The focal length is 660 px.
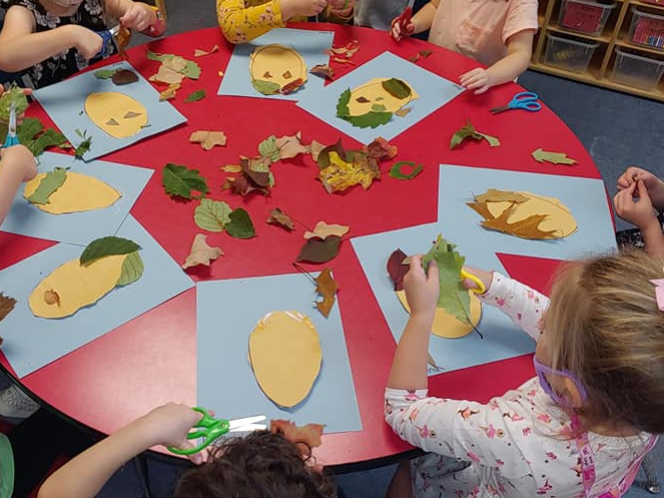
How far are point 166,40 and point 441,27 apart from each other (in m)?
0.91

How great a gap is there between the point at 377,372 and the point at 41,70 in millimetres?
1506

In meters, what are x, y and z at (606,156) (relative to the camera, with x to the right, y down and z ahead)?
(1.24, -0.42, 3.06)

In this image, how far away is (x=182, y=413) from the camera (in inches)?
40.2

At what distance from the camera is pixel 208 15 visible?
154 inches

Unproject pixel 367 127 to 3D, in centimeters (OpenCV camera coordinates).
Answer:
(9, -31, 168)

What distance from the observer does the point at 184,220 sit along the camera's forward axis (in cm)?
141

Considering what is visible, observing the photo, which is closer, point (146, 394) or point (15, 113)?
point (146, 394)

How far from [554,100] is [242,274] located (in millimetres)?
2535

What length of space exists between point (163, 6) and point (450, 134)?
2820 mm

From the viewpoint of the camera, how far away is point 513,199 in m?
1.49

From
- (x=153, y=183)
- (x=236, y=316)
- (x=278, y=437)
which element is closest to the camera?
(x=278, y=437)

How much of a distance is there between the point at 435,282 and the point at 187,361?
0.47 metres

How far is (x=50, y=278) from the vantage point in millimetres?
1273

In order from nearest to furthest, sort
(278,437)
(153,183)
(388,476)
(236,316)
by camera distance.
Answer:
(278,437)
(236,316)
(153,183)
(388,476)

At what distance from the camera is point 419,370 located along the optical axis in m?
1.11

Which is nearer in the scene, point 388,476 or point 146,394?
point 146,394

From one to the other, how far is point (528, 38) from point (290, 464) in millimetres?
1577

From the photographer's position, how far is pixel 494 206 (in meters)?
1.48

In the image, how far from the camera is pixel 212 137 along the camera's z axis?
1.62 m

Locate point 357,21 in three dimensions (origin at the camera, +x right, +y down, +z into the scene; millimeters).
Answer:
(105, -979, 2864)

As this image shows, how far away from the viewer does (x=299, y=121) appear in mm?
1697

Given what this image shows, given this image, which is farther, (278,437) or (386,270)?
(386,270)
